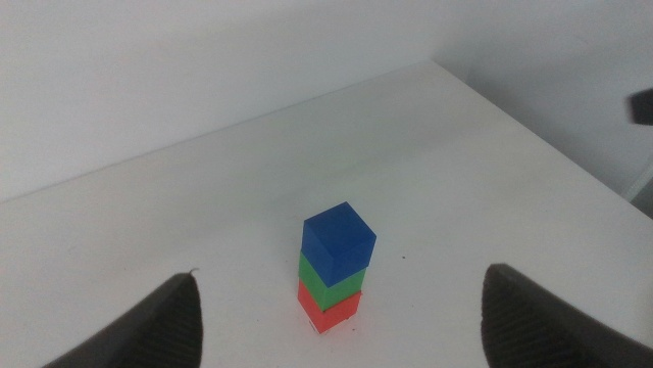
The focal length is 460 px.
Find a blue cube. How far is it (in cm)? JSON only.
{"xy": [339, 239], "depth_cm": 42.1}
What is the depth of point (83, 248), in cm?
56.7
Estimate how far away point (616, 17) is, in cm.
75.9
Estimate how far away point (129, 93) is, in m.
0.603
